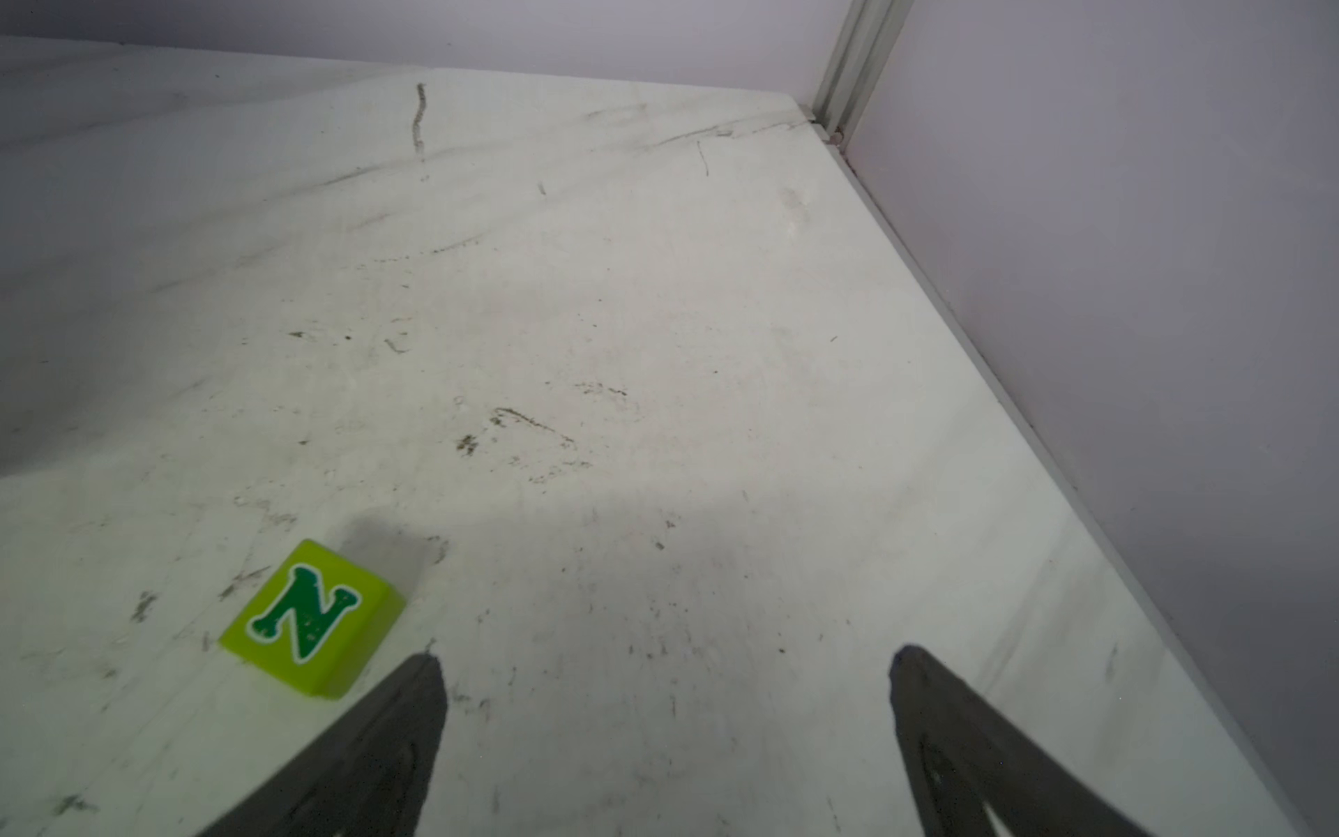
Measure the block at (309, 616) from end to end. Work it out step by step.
True size ≈ 3.3 cm
Edge pixels: (263, 584), (368, 658)
Size in pixels = √((368 − 263)² + (658 − 584)²) = 128 px
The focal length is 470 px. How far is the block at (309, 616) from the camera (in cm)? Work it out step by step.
Distance from the camera = focal length × true size / size in pixels = 470 × 3.3 / 128 = 12.1 cm
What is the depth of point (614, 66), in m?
0.363
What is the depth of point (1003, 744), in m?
0.068
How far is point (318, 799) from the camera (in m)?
0.064
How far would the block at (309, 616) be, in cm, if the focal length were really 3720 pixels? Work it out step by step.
Distance from the camera = focal length × true size / size in pixels = 3720 × 3.3 / 128 = 95.9 cm
